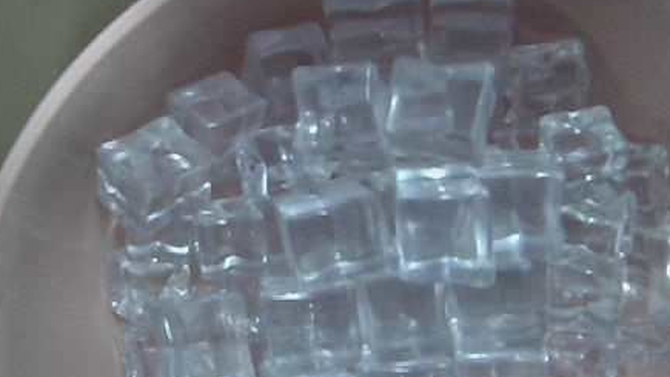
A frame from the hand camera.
In this image, is the ice located at (x=441, y=105) narrower than 0.06m? Reply YES or NO. -> YES
